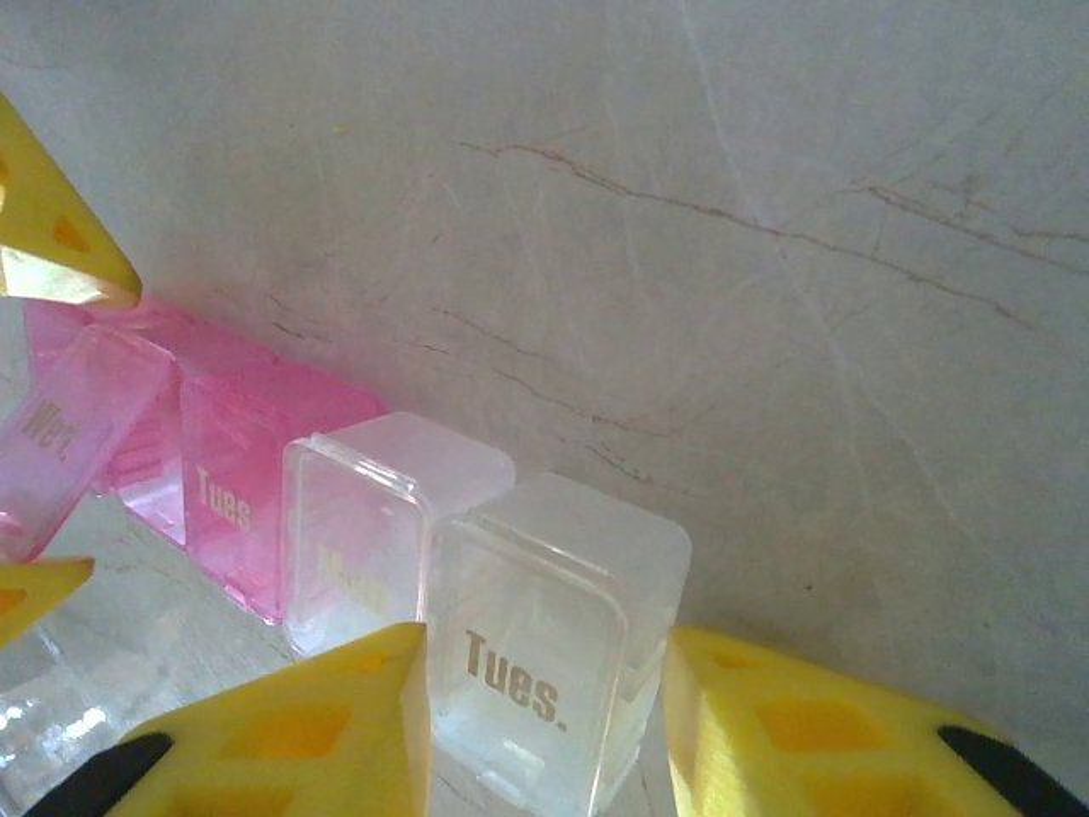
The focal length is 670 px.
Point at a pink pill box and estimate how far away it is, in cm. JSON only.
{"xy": [240, 417], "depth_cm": 10.5}
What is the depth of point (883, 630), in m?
0.080
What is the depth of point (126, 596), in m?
0.200
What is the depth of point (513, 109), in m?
0.091
